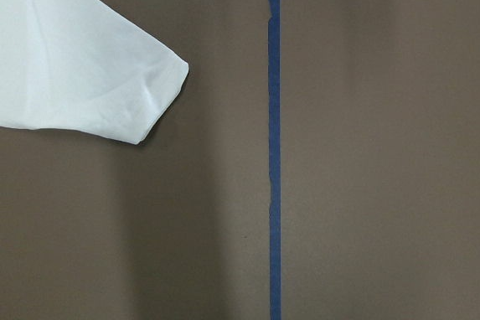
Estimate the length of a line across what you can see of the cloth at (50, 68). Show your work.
Real size ≈ 13.2 cm
Edge pixels: (10, 127), (98, 0)
Size in the image = √((98 - 10)² + (127 - 0)²) = 155 px
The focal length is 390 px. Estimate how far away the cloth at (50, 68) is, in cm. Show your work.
Depth = focal length × real size / size in the image = 390 × 13.2 / 155 = 33.2 cm
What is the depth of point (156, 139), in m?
0.333
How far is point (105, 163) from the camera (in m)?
0.337
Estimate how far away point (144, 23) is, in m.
0.321
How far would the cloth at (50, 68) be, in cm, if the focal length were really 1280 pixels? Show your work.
Depth = focal length × real size / size in the image = 1280 × 13.2 / 155 = 109.0 cm
